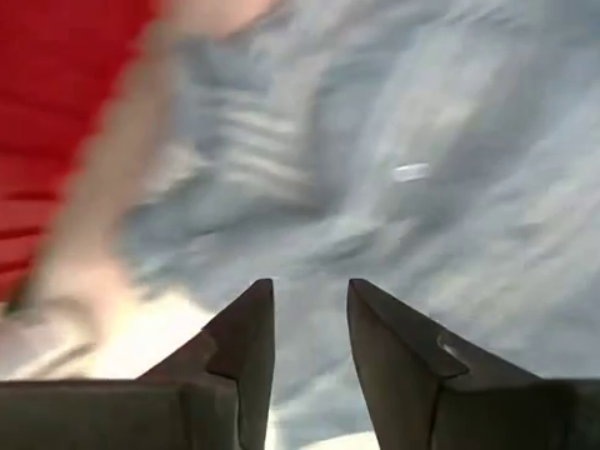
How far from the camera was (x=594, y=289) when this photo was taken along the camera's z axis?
0.992 feet

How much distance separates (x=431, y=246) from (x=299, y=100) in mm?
155

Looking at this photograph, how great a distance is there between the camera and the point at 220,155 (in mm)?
334

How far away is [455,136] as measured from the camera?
0.312 m

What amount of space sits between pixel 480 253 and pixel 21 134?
1.131 ft

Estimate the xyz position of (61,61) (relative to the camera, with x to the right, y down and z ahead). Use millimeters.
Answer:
(-163, -112, 265)

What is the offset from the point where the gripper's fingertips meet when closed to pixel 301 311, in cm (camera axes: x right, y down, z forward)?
(-0.2, 5.2, 22.8)

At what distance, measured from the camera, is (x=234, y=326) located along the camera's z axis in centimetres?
7.5

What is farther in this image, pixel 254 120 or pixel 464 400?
pixel 254 120

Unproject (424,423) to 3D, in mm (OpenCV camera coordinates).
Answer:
(19, 30, 62)

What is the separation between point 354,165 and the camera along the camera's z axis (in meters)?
0.323

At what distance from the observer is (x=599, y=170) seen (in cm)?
29.8

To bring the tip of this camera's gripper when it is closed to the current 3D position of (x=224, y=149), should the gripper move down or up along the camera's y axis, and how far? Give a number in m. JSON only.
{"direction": "up", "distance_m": 0.083}

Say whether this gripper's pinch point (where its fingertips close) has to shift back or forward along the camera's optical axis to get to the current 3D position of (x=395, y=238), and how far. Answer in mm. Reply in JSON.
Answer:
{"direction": "forward", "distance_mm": 214}

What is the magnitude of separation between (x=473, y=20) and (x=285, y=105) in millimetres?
150

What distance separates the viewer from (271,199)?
0.333m

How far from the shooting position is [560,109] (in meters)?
0.302

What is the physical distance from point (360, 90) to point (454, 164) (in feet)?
0.298

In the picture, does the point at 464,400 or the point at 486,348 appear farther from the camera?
the point at 486,348

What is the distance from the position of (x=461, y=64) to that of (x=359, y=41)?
0.254 feet

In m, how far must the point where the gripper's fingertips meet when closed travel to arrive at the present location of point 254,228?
0.231

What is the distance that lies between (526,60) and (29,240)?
0.424 meters

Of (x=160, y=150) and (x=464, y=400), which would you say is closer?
(x=464, y=400)

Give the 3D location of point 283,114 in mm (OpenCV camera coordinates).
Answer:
(-14, -89, 325)

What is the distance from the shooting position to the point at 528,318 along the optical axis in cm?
31.2
